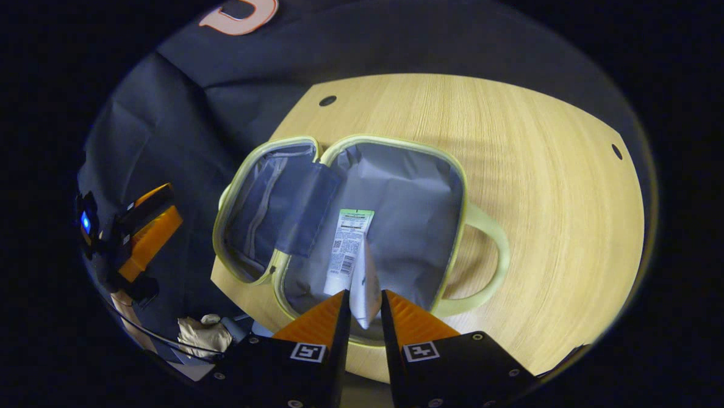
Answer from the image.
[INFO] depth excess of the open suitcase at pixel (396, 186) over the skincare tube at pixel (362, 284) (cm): 17.1
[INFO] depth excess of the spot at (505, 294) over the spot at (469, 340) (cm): 13.3
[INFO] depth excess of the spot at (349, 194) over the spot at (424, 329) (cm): 22.7
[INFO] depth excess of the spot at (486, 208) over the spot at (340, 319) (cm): 15.1
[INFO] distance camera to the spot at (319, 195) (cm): 27.7
